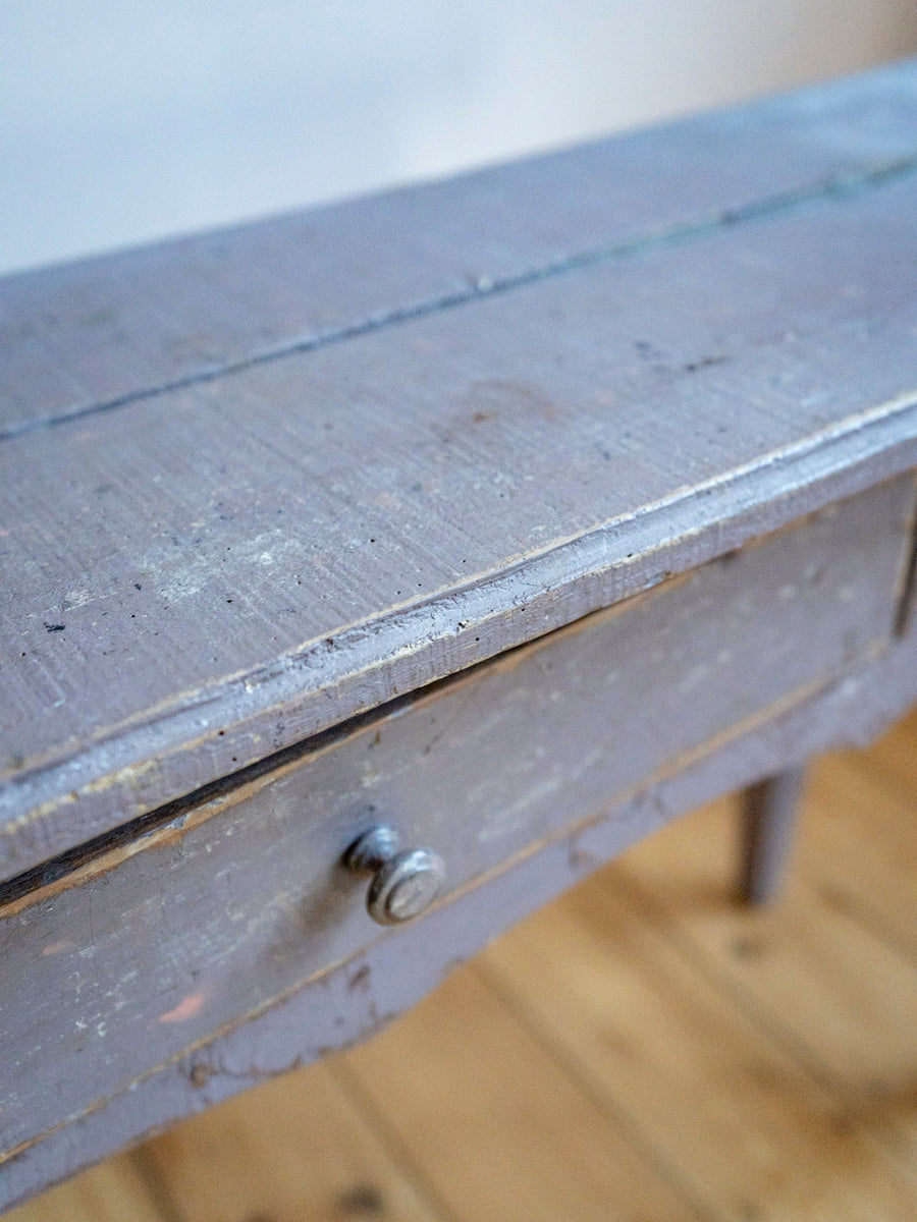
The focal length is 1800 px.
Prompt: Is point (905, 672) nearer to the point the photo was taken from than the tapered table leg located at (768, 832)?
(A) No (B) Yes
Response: B

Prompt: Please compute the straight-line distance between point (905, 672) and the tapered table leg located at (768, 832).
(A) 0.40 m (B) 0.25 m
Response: A

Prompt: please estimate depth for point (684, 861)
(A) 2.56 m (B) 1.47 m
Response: B

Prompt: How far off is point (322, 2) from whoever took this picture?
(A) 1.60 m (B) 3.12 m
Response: A

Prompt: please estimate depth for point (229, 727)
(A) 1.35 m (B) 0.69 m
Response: B

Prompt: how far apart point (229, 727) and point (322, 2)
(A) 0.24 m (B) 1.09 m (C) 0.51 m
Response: B

